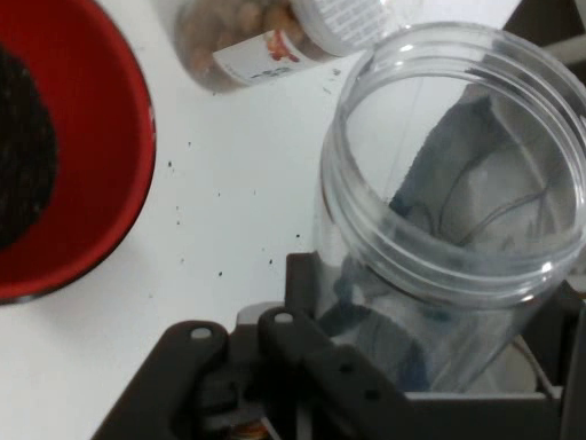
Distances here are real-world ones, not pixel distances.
Input: Based on this photo, what's the distance between point x=215, y=358 and point x=14, y=415?
Output: 25.1 cm
Input: How far does the camera sit from point x=215, y=358?
Output: 13.4 cm
Input: camera to point x=166, y=345 distance pls
Output: 13.6 cm
Input: Along the viewing direction, how far away is point x=90, y=178?
Output: 34.2 cm
Input: How far does the camera sit from point x=269, y=162?
Output: 47.0 cm
Input: From the camera's point of view, is point x=343, y=25 more than 84 cm away?
Output: no
Input: What's the range from the camera to point x=490, y=425?
Output: 11.1 cm
Input: How far apart are point x=490, y=425 and point x=343, y=25 in real space, point to point?
Output: 27.4 cm
